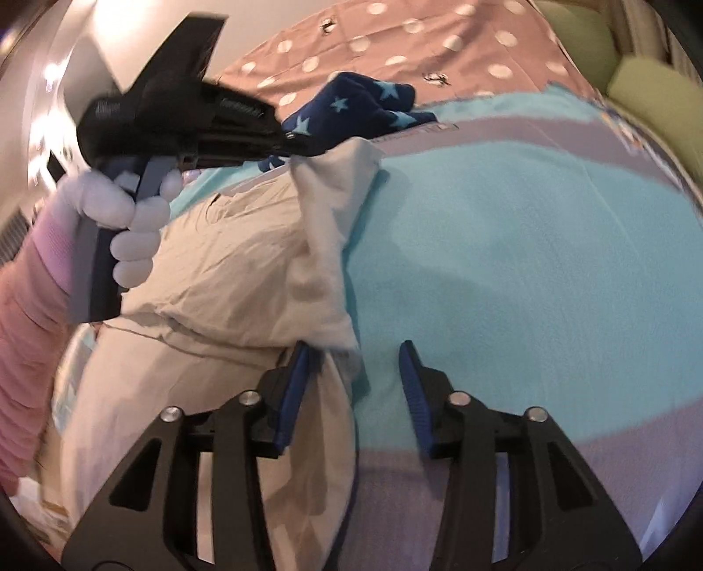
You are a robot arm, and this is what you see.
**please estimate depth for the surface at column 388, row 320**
around 133mm

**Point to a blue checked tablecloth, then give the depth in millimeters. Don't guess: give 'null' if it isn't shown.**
null

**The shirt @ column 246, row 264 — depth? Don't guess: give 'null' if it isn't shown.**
around 204mm

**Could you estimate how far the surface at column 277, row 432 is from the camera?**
around 68mm

